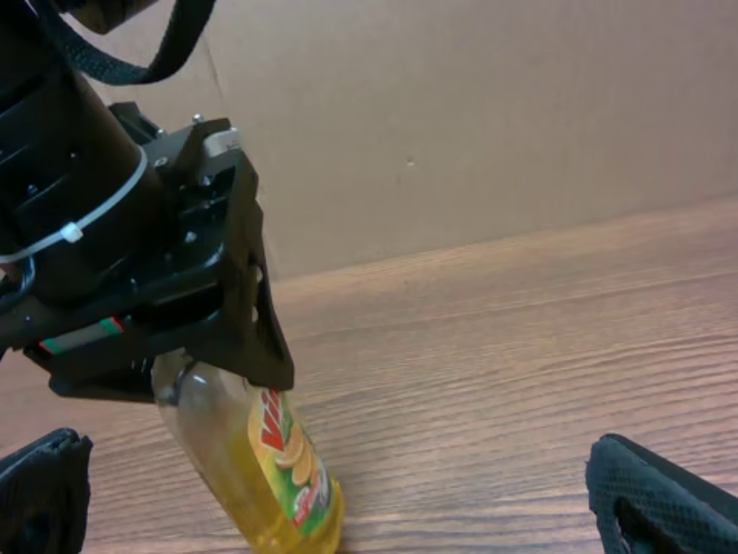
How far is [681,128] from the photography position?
0.566 m

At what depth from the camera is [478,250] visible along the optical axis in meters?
0.609

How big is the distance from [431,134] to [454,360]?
280 millimetres

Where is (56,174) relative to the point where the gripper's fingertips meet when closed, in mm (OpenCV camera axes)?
(-80, -62, 35)

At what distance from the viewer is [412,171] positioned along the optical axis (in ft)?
1.956

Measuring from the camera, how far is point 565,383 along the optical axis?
14.64 inches

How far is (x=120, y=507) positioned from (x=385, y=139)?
44.4 cm

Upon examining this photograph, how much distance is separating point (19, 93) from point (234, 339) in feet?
0.296

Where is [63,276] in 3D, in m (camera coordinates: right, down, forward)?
(-0.090, 0.000, 0.143)

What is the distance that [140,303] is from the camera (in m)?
0.151

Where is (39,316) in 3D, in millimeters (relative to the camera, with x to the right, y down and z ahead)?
(-106, 13, 155)

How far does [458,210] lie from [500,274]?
0.364 feet

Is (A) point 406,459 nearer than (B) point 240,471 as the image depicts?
No

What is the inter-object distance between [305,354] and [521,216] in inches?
12.62

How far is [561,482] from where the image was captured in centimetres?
29.8

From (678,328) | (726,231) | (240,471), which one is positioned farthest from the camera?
(726,231)

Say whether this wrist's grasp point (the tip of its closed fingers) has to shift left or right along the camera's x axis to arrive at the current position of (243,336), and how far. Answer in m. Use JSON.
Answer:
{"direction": "left", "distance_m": 0.039}

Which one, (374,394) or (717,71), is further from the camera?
(717,71)

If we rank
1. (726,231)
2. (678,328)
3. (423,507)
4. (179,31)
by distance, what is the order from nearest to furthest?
(179,31)
(423,507)
(678,328)
(726,231)

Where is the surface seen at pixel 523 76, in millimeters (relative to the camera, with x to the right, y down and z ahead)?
(168, -218, 545)

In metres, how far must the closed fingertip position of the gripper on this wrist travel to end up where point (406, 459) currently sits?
0.260

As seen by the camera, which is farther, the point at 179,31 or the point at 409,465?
the point at 409,465

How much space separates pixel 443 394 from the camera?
0.388 meters

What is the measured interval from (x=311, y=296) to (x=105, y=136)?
459mm

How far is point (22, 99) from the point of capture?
121 millimetres

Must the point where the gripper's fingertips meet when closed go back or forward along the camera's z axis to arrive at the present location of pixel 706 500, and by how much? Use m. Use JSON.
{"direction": "back", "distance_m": 0.026}

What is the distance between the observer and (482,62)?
540 mm
